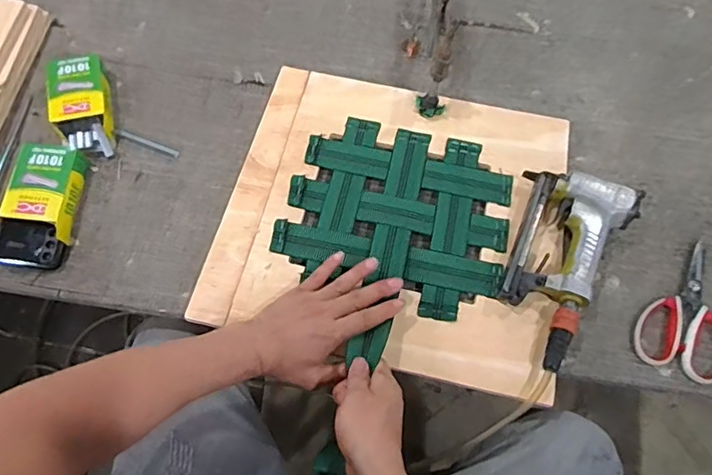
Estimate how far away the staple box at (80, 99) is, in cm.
72.2
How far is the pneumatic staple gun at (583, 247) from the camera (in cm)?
62.2
